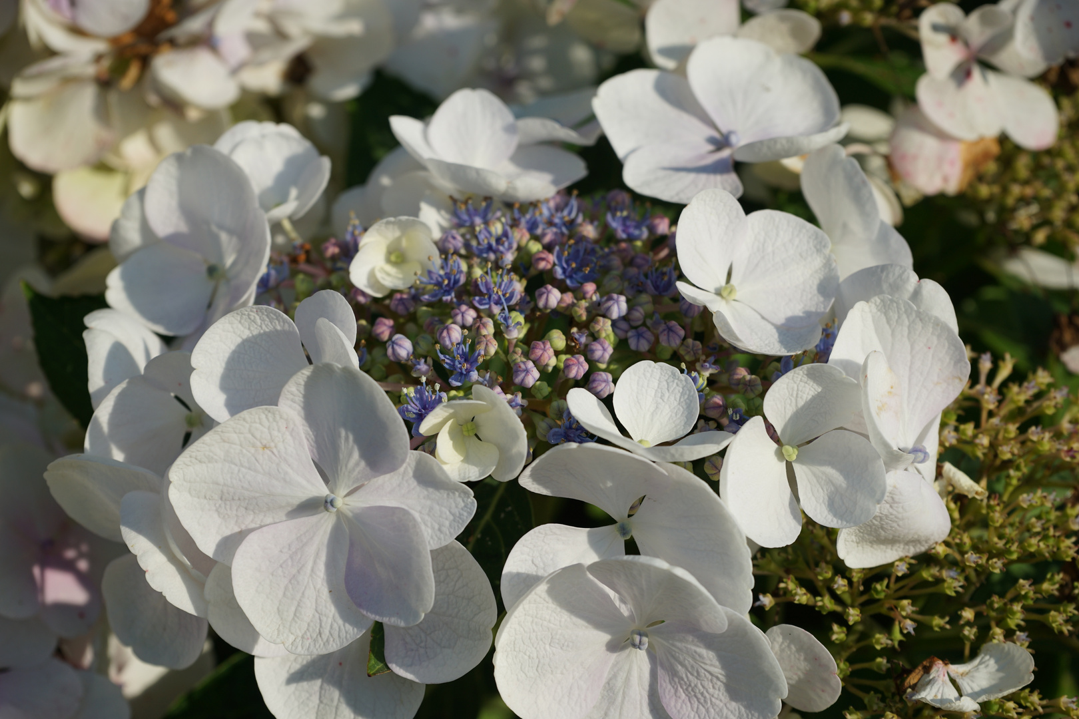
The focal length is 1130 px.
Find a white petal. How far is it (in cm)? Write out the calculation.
Location: (245, 480)
Edges: (182, 520), (304, 440)
Span in the image = √((304 − 182)² + (520 − 440)²) = 146 px
Real span ≈ 2.3 cm
Distance = focal length × real span ÷ span in the image = 1130 × 2.3 ÷ 146 = 17.8 cm
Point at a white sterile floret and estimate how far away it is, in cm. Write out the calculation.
Location: (320, 510)
Edges: (226, 421), (428, 611)
Span in the image = √((428 − 226)² + (611 − 421)²) = 277 px
Real span ≈ 4.4 cm
Distance = focal length × real span ÷ span in the image = 1130 × 4.4 ÷ 277 = 17.9 cm
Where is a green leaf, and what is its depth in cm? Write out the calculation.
Location: (64, 346)
Edges: (54, 297), (84, 427)
Span in the image = √((84 − 54)² + (427 − 297)²) = 133 px
Real span ≈ 2.9 cm
Distance = focal length × real span ÷ span in the image = 1130 × 2.9 ÷ 133 = 24.6 cm
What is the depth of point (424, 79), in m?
0.319
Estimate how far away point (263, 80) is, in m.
0.300
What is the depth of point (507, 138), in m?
0.232
